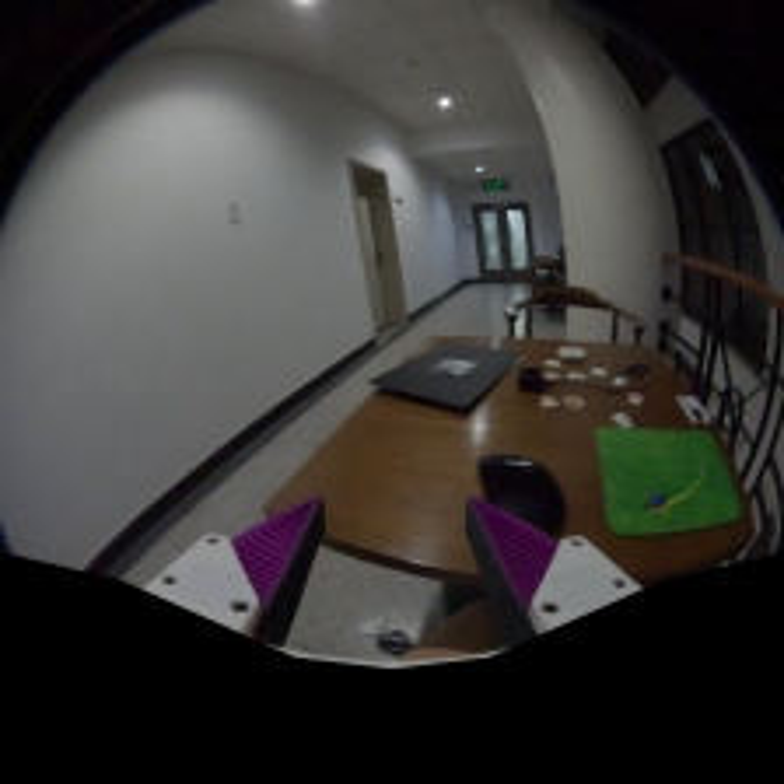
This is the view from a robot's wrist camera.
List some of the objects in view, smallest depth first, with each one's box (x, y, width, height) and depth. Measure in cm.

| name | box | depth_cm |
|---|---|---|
| small white piece | [528, 536, 112, 98] | 6.8 |
| black computer mouse | [480, 455, 87, 81] | 27.5 |
| small black box | [518, 368, 28, 24] | 52.4 |
| black laptop | [371, 343, 147, 70] | 61.0 |
| wooden chair | [504, 287, 144, 59] | 124.6 |
| wooden chair | [528, 256, 39, 38] | 391.0 |

